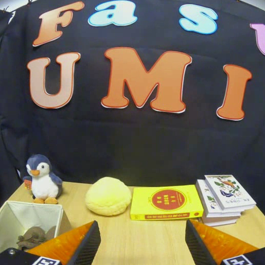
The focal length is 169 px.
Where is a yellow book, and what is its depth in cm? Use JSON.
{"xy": [166, 202], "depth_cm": 60.7}
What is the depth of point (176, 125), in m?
0.743
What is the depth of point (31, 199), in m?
0.605
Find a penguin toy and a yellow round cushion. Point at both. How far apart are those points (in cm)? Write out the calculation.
Penguin toy: pixel (43, 178), depth: about 57.2 cm
Yellow round cushion: pixel (108, 196), depth: about 54.9 cm
Offset across the image: about 27.7 cm
Depth offset = 57.2 - 54.9 = 2.3 cm
Straight-line distance = sqrt(offset across the image^2 + depth offset^2) = sqrt(27.7^2 + 2.3^2) = 27.8 cm
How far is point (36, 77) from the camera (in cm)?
66.1
